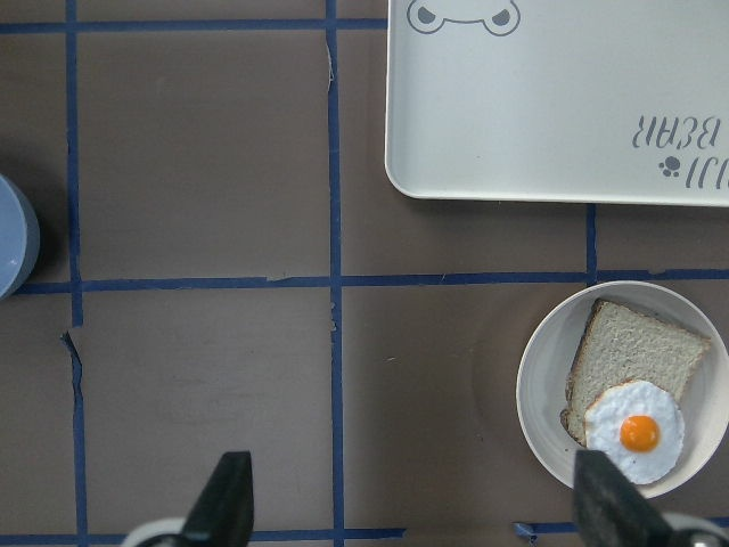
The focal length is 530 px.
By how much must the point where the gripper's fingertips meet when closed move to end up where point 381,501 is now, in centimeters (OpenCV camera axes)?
(-0.1, 15.8, 33.6)

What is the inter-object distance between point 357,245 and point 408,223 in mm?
52

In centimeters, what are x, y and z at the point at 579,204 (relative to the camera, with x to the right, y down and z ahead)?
(19.7, -6.4, 49.4)

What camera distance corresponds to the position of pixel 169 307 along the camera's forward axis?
0.489 m

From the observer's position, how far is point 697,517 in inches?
19.79

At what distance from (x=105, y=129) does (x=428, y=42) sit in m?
0.309

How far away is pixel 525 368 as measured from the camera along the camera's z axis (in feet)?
1.557

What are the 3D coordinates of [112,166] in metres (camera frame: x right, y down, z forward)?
(-0.237, -0.098, 0.486)

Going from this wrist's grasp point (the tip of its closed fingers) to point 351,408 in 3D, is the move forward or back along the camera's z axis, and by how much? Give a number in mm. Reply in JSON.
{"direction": "forward", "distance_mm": 334}

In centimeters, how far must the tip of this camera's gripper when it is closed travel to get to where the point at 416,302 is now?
33.6

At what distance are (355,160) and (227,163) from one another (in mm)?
119

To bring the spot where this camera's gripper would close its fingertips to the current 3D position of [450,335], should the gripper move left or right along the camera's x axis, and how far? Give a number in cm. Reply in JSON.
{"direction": "right", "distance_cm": 6.4}

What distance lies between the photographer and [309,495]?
49.5cm

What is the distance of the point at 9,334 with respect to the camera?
487mm

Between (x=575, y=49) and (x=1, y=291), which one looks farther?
(x=575, y=49)

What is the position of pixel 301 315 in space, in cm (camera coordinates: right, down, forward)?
(-6.4, 4.0, 49.2)

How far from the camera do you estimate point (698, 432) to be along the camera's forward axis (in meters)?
0.484

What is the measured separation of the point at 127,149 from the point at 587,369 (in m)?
0.466

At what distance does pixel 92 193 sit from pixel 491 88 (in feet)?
1.251

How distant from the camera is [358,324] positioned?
49.3cm

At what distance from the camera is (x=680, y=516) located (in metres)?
0.485

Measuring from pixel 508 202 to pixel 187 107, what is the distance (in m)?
0.310

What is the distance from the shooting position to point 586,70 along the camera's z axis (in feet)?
1.608

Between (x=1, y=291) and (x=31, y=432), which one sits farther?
(x=31, y=432)
